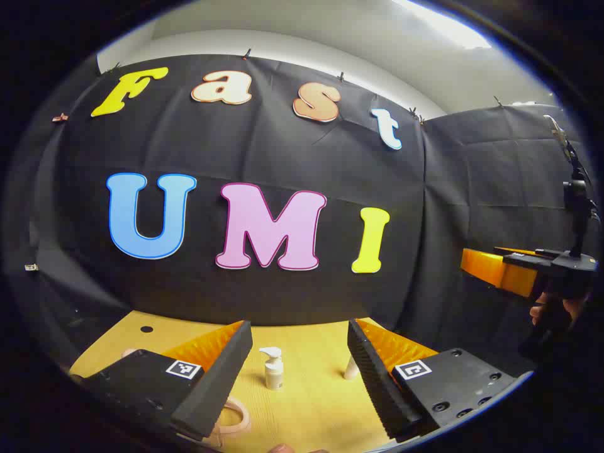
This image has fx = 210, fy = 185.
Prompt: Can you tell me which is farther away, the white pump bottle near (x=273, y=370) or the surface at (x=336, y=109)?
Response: surface at (x=336, y=109)

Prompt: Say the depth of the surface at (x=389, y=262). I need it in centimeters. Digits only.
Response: 87

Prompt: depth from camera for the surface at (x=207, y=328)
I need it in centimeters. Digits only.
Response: 67

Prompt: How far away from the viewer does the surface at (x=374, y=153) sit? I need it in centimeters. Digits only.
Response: 83

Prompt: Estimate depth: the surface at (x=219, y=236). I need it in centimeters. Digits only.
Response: 63

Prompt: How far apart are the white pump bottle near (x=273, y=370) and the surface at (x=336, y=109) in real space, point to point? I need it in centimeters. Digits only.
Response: 107

